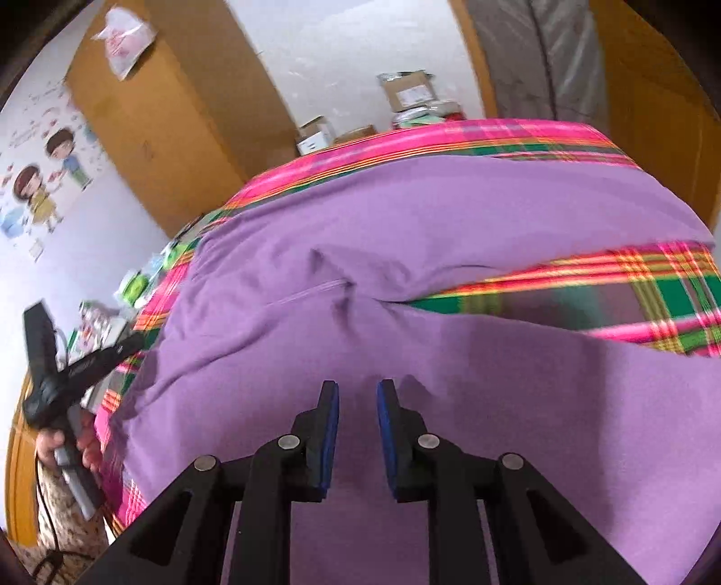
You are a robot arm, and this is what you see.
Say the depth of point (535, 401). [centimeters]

11.1 cm.

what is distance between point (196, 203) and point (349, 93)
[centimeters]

The distance is about 91.4 cm.

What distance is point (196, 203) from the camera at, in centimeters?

108.5 cm or so.

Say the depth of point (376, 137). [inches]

18.2 in.

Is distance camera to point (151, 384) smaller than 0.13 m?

No

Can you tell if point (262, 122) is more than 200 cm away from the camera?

No

